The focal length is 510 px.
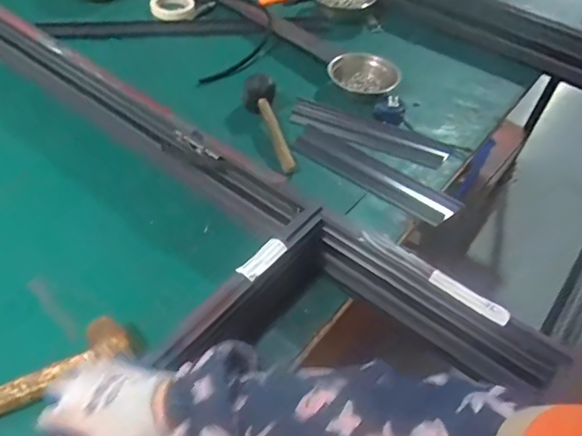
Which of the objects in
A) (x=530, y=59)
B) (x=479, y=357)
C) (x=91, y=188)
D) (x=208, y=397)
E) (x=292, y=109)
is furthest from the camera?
(x=530, y=59)

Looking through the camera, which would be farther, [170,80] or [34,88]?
[170,80]

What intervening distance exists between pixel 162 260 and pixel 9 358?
232 mm

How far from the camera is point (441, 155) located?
0.962 m

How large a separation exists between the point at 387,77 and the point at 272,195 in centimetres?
50.7

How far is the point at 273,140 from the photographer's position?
0.961 metres

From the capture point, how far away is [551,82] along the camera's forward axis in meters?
1.149

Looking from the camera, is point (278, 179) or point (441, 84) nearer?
point (278, 179)

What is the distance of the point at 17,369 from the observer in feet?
2.035

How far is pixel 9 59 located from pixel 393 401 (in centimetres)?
111.2

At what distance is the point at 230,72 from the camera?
3.876ft

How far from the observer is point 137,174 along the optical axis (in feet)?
2.818

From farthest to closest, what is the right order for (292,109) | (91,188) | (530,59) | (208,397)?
(530,59), (292,109), (91,188), (208,397)

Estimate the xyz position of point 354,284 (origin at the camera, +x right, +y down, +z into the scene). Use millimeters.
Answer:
(92, 96, 740)

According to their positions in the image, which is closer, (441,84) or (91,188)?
(91,188)

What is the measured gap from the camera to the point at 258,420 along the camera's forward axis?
403 mm

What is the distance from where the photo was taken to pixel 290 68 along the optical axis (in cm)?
113.3

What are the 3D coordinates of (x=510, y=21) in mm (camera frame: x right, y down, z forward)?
(488, -439, 1154)

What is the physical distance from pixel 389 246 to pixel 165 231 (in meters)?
0.343

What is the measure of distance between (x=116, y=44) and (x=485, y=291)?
1.717m

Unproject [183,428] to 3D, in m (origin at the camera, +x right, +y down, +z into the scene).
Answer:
(-0.088, 0.173, 0.416)

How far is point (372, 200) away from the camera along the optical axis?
2.866ft

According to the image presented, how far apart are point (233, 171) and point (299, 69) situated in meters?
0.454
